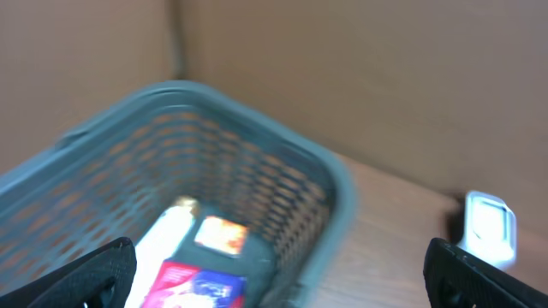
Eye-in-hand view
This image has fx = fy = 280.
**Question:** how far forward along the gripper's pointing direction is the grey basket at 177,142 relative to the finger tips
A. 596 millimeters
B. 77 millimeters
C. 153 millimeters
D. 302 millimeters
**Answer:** D. 302 millimeters

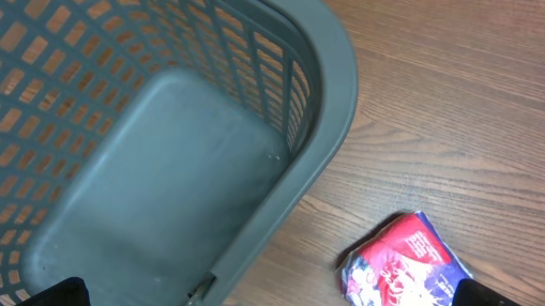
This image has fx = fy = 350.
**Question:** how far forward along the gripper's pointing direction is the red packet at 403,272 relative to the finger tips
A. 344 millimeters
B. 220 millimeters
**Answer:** B. 220 millimeters

